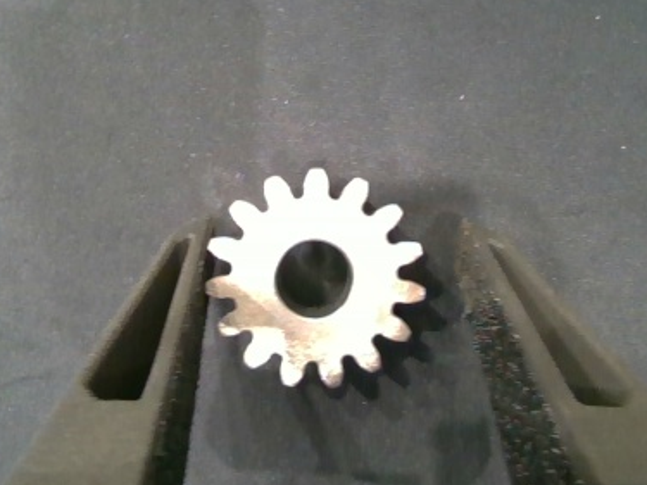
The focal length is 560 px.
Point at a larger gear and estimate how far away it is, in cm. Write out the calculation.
Location: (320, 332)
Edges: (313, 360), (321, 169)
Size in the image = √((321 - 313)² + (360 - 169)²) = 191 px
Physical size ≈ 3.7 cm
Distance from the camera = focal length · physical size / size in the image = 560 · 3.7 / 191 = 10.8 cm
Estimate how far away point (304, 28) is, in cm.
13.4
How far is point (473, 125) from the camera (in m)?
0.134
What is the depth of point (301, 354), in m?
0.108
